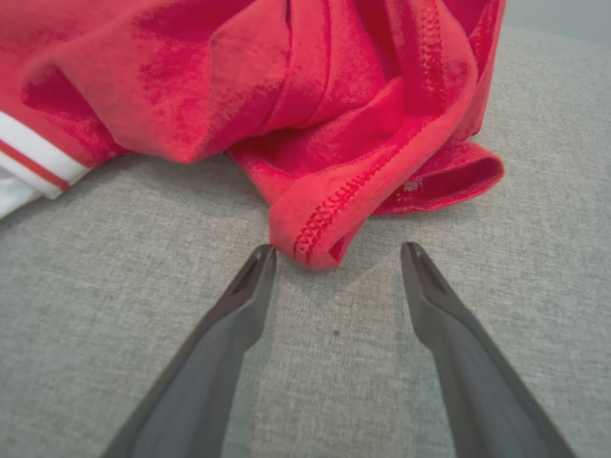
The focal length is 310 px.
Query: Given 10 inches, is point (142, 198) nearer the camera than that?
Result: yes
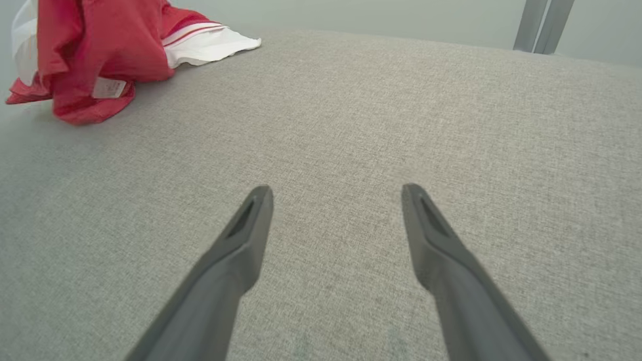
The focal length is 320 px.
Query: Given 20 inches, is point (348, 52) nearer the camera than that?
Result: yes
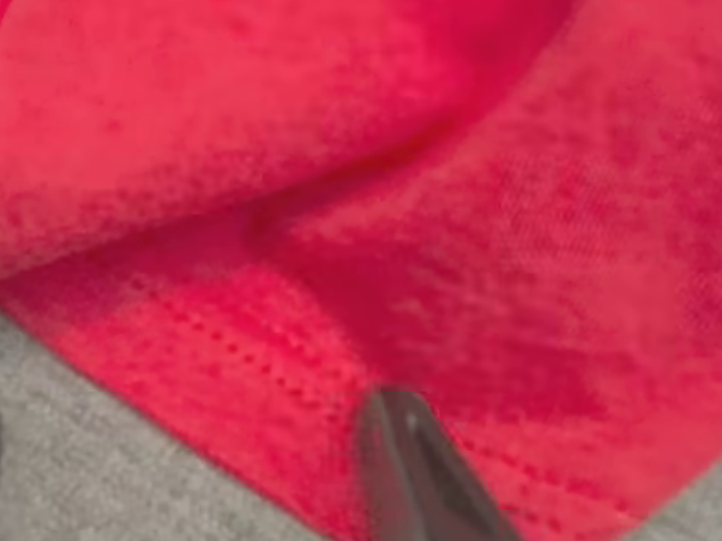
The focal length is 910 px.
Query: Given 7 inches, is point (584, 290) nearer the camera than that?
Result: yes
